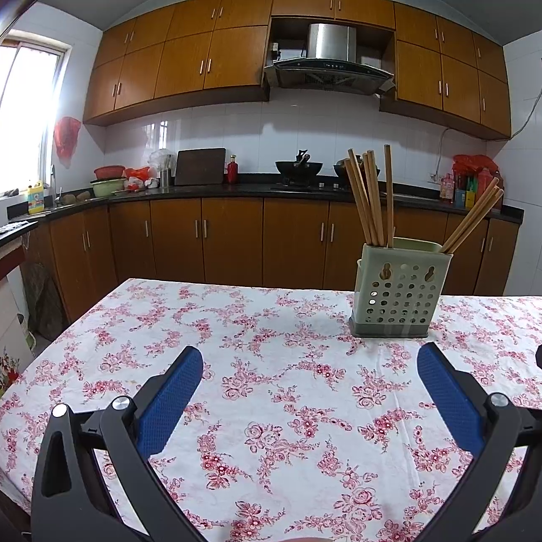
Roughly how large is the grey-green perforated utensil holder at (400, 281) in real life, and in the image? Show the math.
Actual span: about 15.7 cm
Opposite edges: (393, 337), (408, 238)
Apparent span = sqrt((408 - 393)^2 + (337 - 238)^2) = 100 px
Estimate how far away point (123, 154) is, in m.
1.75
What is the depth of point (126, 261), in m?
1.51
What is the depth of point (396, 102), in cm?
150.6
